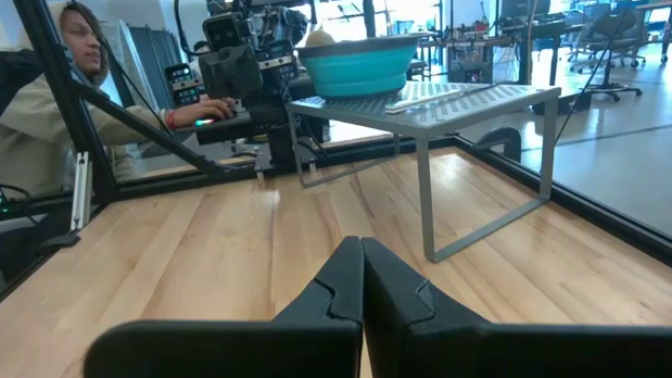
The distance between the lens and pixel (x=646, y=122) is 3.339 m.
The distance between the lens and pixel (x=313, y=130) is 0.756 m.
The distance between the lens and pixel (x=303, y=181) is 0.653 m.
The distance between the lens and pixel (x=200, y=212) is 0.595 m.
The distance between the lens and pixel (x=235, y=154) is 0.898 m.
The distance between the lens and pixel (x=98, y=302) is 0.397 m.
